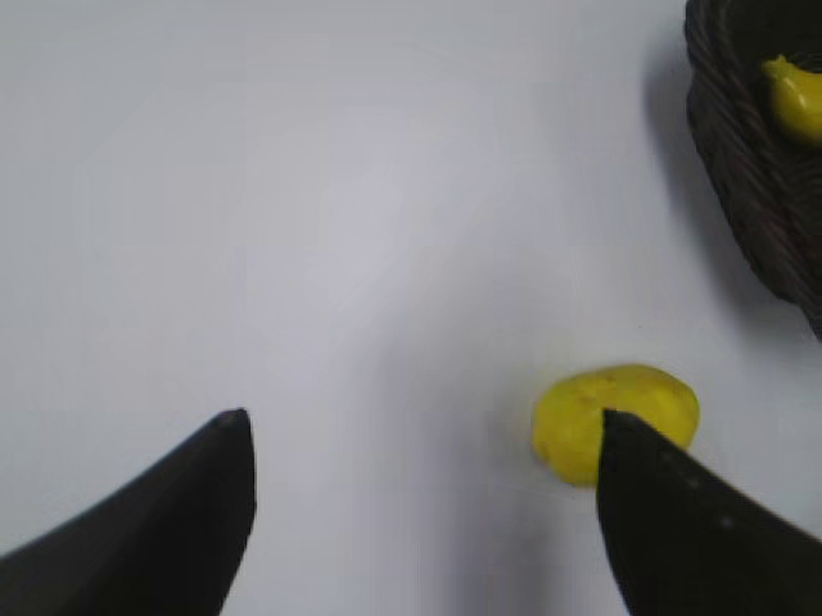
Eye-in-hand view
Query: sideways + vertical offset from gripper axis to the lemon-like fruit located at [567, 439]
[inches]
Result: right 2.7, down 3.9
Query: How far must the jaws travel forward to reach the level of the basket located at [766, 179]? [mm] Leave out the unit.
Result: 162
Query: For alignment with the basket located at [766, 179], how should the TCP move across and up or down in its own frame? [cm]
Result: right 14.2, up 2.4
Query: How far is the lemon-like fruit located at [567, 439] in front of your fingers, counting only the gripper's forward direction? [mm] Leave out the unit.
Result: 157
